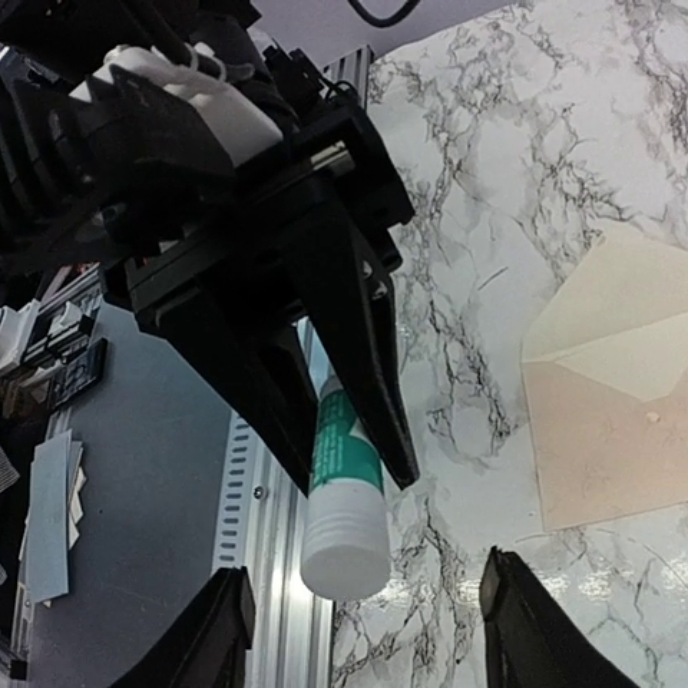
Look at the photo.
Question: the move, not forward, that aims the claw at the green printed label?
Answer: 0.1 in left and 0.3 in up

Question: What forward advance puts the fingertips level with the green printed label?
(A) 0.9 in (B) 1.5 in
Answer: B

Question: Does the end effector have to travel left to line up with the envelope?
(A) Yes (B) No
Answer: B

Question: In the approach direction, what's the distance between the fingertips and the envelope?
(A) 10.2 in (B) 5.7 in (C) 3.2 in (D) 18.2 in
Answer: B

